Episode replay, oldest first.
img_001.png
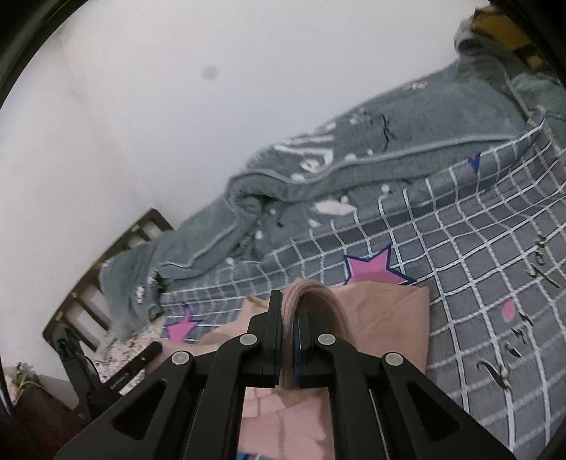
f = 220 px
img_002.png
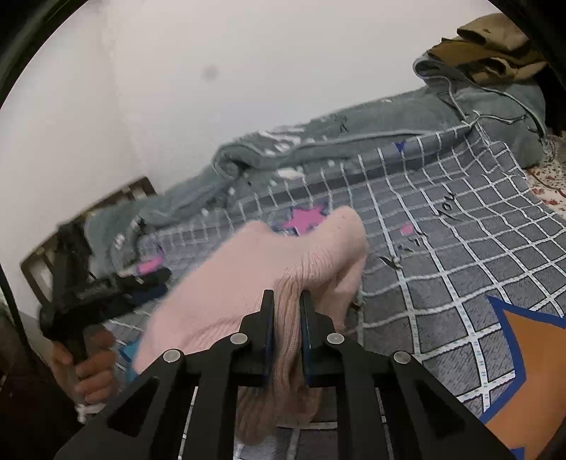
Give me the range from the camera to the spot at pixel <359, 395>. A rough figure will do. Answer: 50 millimeters.
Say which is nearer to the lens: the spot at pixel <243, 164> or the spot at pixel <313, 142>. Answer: The spot at pixel <313, 142>.
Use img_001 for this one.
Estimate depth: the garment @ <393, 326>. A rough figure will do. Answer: 200 millimeters.
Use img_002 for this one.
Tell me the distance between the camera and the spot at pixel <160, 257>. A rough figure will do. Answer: 574 millimeters.
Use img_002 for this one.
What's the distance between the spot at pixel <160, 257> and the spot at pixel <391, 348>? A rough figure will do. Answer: 638 millimeters.
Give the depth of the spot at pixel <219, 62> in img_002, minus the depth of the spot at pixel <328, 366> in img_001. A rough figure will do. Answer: 617 millimeters.
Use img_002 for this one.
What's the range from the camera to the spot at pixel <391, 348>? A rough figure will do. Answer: 125 millimeters.
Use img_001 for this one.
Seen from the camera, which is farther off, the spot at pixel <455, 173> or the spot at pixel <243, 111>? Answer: The spot at pixel <243, 111>.
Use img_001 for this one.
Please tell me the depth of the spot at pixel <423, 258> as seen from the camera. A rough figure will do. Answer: 255 millimeters.
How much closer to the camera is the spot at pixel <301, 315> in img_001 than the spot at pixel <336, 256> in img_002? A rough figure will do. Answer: 51 millimeters.
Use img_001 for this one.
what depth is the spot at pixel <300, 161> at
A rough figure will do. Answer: 480 millimeters.
